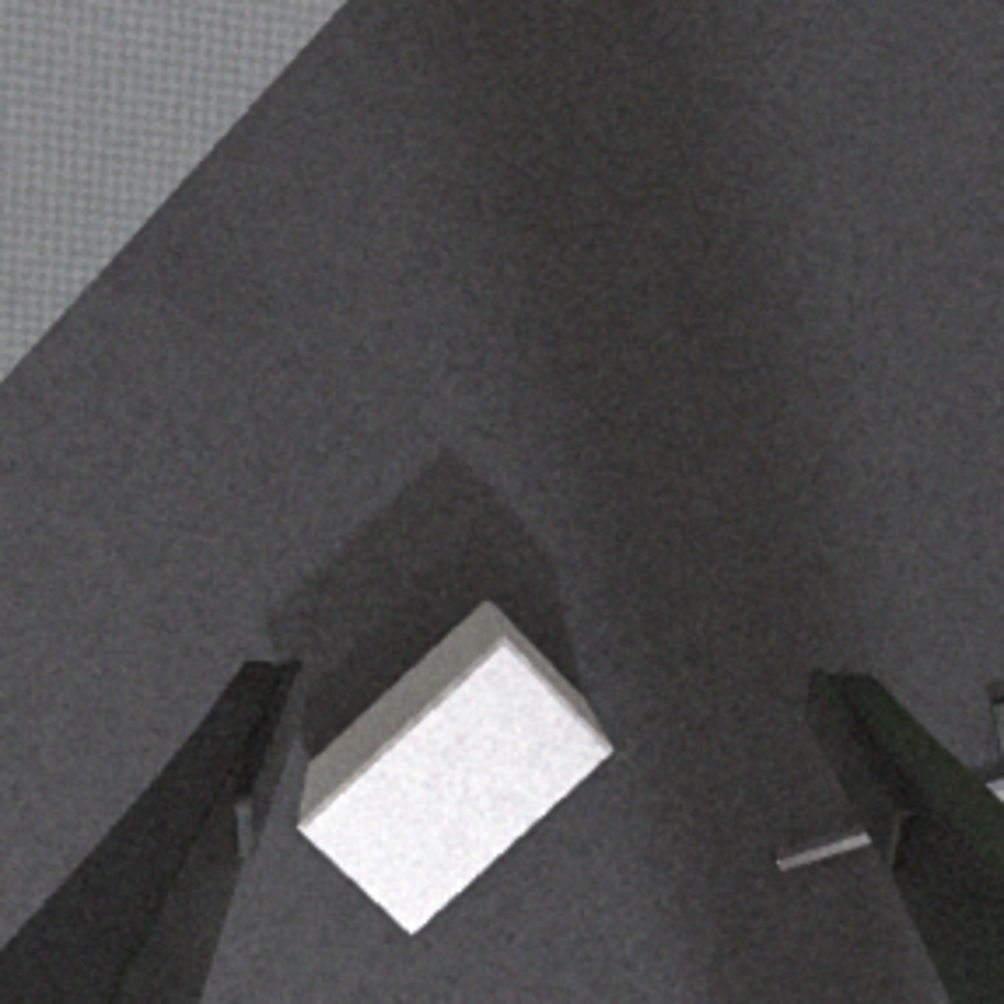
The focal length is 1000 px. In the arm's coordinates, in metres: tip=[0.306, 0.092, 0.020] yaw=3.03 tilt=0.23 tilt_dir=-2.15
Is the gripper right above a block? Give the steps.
Block: at (449, 767)
Spot straight below the gripper: (487, 556)
Gap right in the image ≈ -0.011 m
Gap up in the image ≈ -0.039 m
Image right, in the arm's axes = (cos(yaw), sin(yaw)) = (cos(3.03), sin(3.03)) = (-0.994, 0.111)
Image up, in the arm's axes = (-sin(yaw), cos(yaw)) = (-0.111, -0.994)
Move = gap right · image right + gap up · image up = -0.011 · (-0.994, 0.111) + (-0.039) · (-0.111, -0.994) = (0.015, 0.038) m
Goal = tip + move = (0.306, 0.092) + (0.015, 0.038) = (0.321, 0.130) m
Length of the move = √(0.015² + 0.038²) = 0.041 m
Lined up (within 0.02 m)? 0.041 ≥ 0.02, so no
